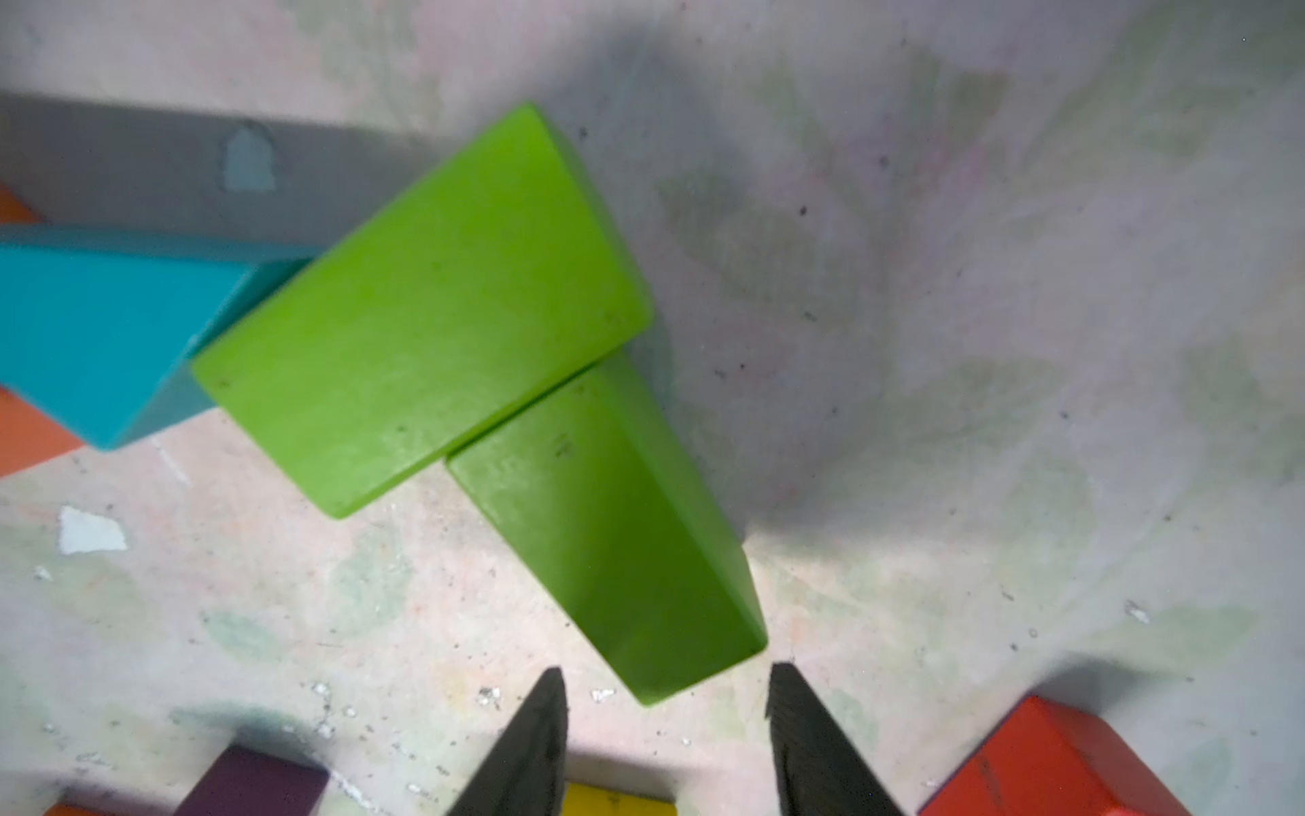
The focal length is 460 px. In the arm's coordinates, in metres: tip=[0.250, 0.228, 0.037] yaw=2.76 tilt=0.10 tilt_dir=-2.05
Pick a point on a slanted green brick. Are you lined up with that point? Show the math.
Slanted green brick: pixel (424, 311)
Spot straight below the gripper: (657, 678)
Error right in the picture ≈ -0.033 m
Error up in the picture ≈ 0.072 m
Picture right, in the arm's axes = (cos(yaw), sin(yaw)) = (cos(2.76), sin(2.76)) = (-0.928, 0.372)
Picture up, in the arm's axes = (-sin(yaw), cos(yaw)) = (-0.372, -0.928)
Move = error right * picture right + error up * picture up = -0.033 * (-0.928, 0.372) + 0.072 * (-0.372, -0.928) = (0.004, -0.079) m
Goal = tip + move = (0.250, 0.228) + (0.004, -0.079) = (0.254, 0.149) m
Length of the move = sqrt(0.004^2 + (-0.079)^2) = 0.079 m
Lined up (within 0.02 m)? 0.079 >= 0.02, so no
